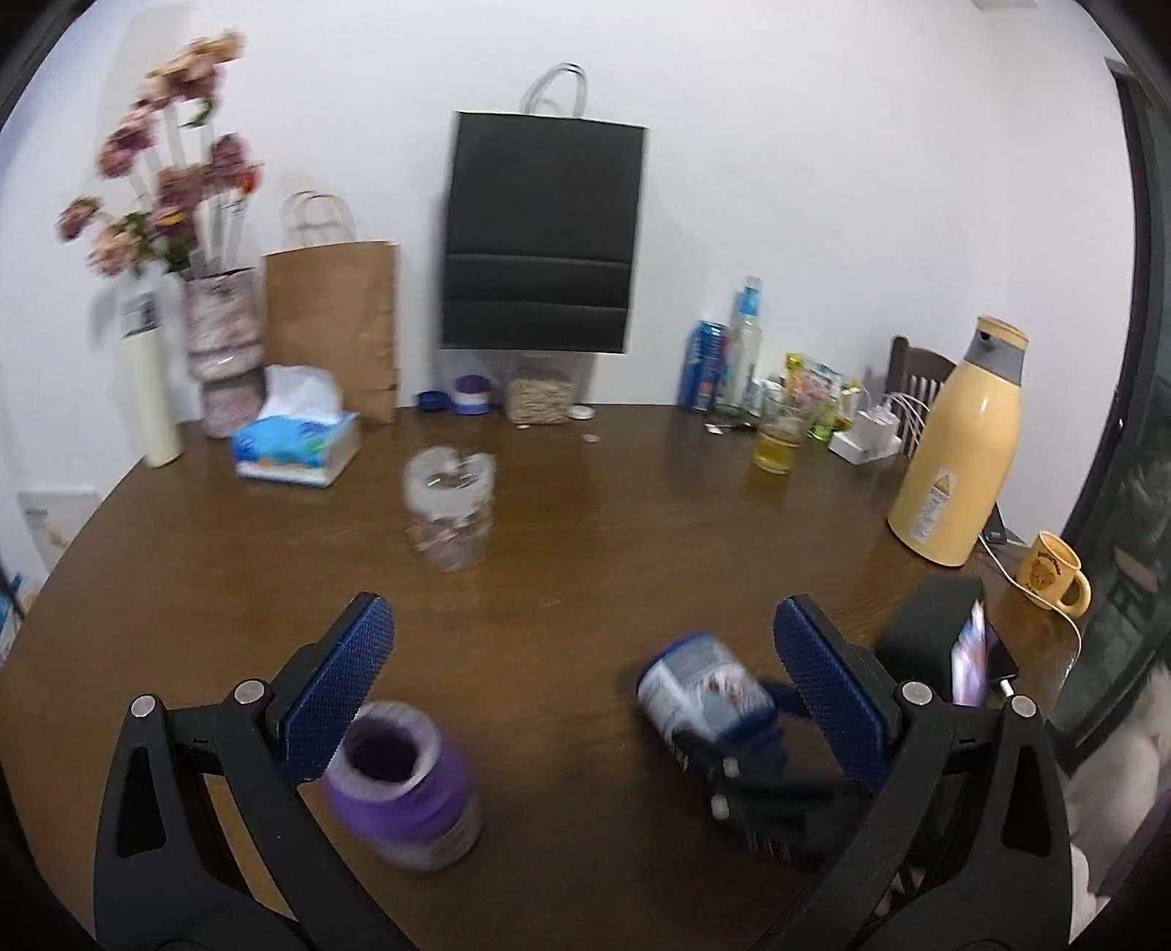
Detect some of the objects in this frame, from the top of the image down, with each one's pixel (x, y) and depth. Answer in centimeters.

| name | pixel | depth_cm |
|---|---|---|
| brown paper bag | [331, 307] | 53.4 |
| white bottle | [745, 335] | 75.9 |
| flower vase | [225, 347] | 45.6 |
| blue can | [704, 358] | 76.2 |
| glass of yellow liquid | [786, 418] | 59.9 |
| blue tissue pack | [279, 448] | 42.0 |
| clear plastic cup | [449, 496] | 32.2 |
| purple tape roll | [395, 808] | 11.9 |

